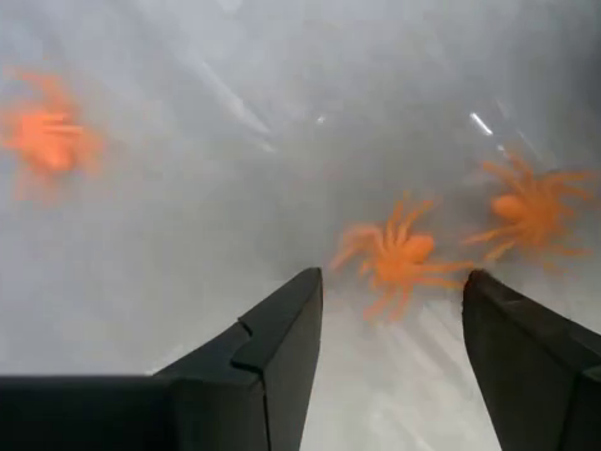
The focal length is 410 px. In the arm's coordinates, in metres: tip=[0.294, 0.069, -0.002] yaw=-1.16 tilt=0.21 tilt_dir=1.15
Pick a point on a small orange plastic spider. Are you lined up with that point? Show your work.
Small orange plastic spider: pixel (397, 262)
Going straight down, the gripper lands at: (401, 288)
Error right in the picture ~ -0.001 m
Error up in the picture ~ 0.008 m
Picture right, in the arm's axes = (cos(yaw), sin(yaw)) = (cos(-1.16), sin(-1.16)) = (0.399, -0.917)
Picture up, in the arm's axes = (-sin(yaw), cos(yaw)) = (0.917, 0.399)
Move = error right * picture right + error up * picture up = -0.001 * (0.399, -0.917) + 0.008 * (0.917, 0.399) = (0.007, 0.004) m
New position = tip + move = (0.294, 0.069) + (0.007, 0.004) = (0.301, 0.073) m
Distance to move = sqrt(0.007**2 + 0.004**2) = 0.008 m
Lined up (within 0.02 m)? 0.008 < 0.02, so yes
